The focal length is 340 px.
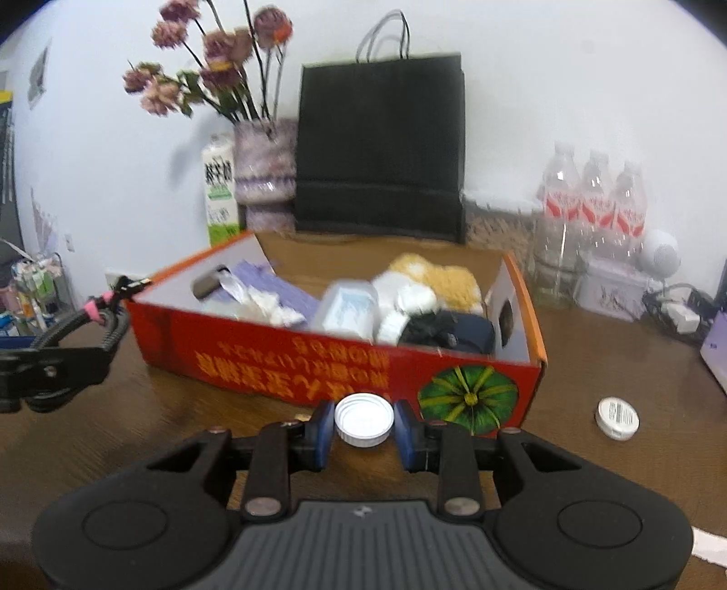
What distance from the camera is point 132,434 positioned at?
203 mm

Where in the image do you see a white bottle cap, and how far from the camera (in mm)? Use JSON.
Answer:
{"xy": [363, 419], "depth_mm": 142}

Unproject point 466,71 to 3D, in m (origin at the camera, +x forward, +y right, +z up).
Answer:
(0.417, 0.167, 0.420)

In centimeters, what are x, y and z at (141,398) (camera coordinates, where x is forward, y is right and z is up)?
(23.9, -19.1, -6.0)

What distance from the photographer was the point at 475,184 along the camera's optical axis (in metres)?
0.508

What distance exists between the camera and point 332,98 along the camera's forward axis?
16.58 inches

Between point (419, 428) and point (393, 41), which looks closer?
point (419, 428)

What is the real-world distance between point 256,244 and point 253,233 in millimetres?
16

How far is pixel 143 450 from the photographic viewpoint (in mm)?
191

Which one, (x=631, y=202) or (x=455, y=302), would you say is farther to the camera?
(x=631, y=202)

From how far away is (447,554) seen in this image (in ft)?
0.143

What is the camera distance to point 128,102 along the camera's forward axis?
65.9cm

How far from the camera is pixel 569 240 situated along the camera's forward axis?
0.401 meters

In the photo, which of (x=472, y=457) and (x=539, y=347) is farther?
(x=539, y=347)

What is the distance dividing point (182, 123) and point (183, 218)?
0.258 metres

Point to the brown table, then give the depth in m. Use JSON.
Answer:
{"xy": [159, 408], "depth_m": 0.231}

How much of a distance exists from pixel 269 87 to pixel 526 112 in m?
0.434

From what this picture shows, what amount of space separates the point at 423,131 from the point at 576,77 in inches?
11.85

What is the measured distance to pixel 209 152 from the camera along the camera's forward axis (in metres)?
0.537

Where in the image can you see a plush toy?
(435, 282)

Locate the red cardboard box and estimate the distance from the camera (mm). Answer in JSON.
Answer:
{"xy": [317, 363], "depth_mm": 207}
